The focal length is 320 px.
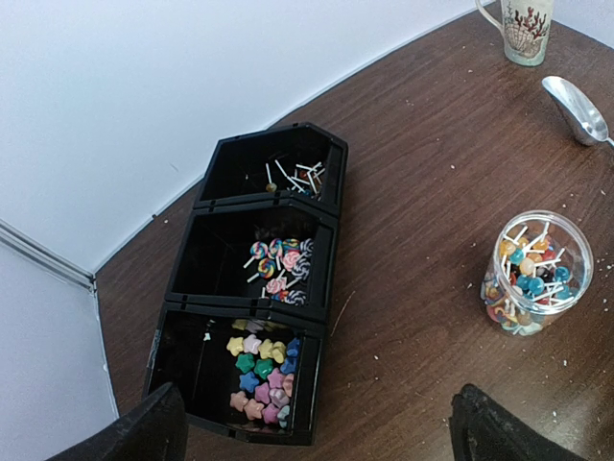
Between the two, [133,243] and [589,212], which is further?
[133,243]

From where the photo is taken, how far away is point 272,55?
1.550 feet

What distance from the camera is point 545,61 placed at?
0.415 m

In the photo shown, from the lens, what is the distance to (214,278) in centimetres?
41.1

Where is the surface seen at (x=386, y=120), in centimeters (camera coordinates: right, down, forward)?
(10.7, -18.1, 46.0)

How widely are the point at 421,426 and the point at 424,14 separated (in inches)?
28.10

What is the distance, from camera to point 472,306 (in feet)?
0.974

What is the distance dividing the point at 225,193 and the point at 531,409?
0.445m

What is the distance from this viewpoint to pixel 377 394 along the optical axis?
289 mm

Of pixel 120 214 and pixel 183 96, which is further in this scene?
pixel 120 214

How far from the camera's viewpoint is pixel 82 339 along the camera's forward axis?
45.3 centimetres

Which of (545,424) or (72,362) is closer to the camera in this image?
(545,424)

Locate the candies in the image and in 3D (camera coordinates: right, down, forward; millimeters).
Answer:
(260, 371), at (-59, 140, 325)

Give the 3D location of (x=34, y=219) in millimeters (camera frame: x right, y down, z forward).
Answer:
(-500, -37, 421)

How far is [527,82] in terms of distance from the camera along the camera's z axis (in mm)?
407

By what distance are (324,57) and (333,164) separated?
0.863ft

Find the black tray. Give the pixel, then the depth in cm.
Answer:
(182, 278), 35.4 cm

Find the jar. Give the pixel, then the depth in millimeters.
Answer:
(536, 272), 234 millimeters

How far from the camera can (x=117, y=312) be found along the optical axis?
18.36 inches

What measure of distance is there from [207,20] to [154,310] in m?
0.441
